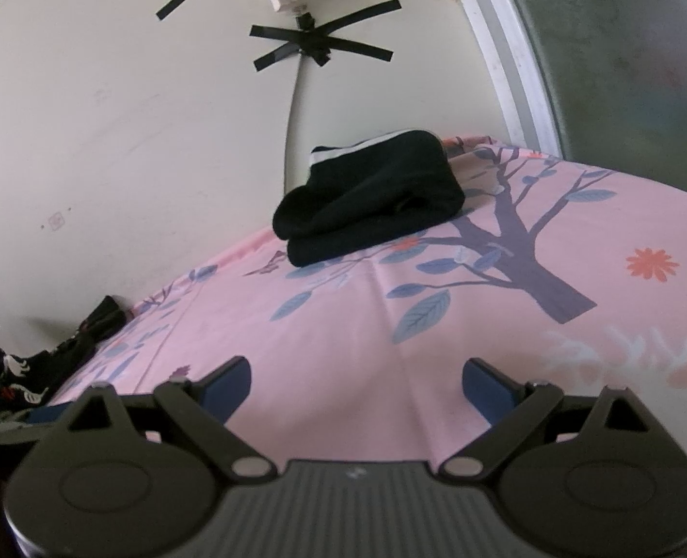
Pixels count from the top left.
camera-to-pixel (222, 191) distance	62.0 centimetres.
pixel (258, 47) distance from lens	53.6 centimetres.
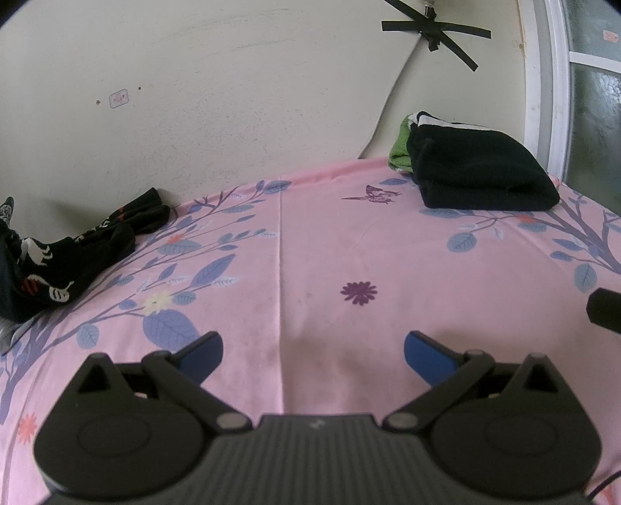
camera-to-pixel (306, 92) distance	37.1 centimetres.
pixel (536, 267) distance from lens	19.0 centimetres.
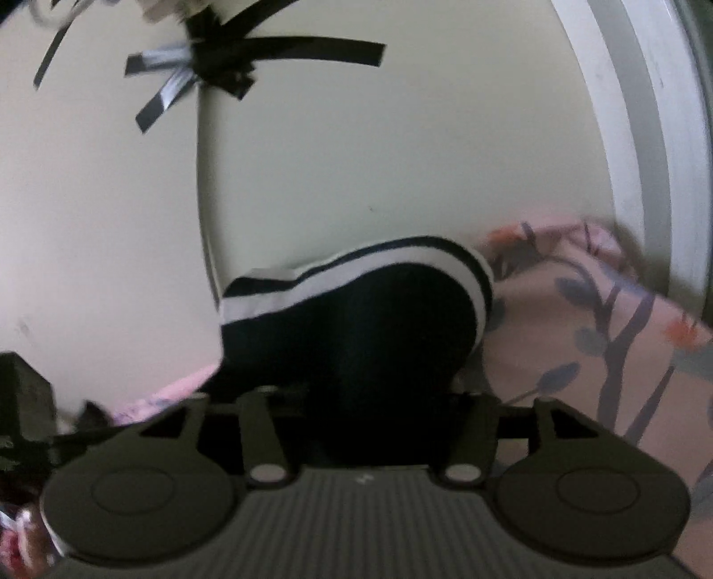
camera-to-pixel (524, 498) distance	5.0 centimetres.
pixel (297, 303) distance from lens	18.3 centimetres.
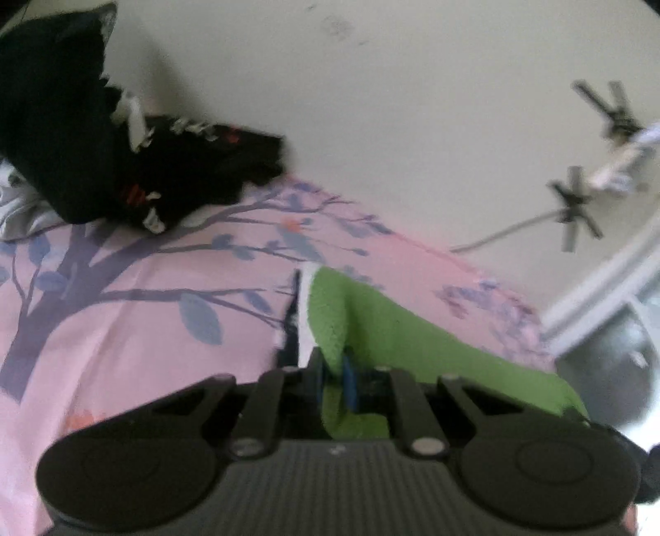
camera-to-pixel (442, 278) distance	45.1 centimetres.
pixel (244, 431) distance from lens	6.2 centimetres.
